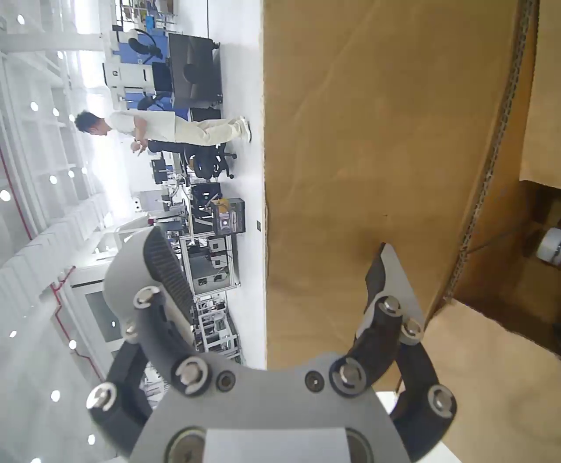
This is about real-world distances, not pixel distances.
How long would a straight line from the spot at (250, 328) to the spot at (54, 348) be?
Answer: 14.9 feet
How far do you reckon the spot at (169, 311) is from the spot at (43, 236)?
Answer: 18.1 feet
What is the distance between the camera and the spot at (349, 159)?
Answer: 0.3 feet
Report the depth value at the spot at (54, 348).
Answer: 13.5 feet
